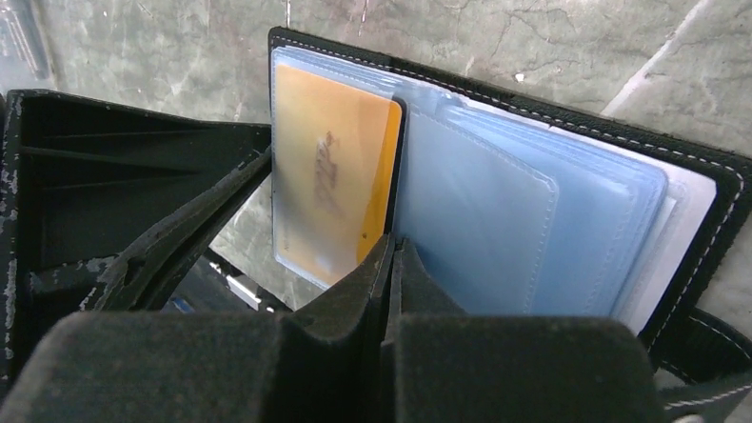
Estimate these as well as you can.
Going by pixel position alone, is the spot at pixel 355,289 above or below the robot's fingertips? below
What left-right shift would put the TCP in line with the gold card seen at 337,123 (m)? left by 0.020 m
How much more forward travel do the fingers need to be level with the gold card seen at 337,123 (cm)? about 2.8 cm
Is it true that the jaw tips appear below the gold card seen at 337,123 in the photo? yes
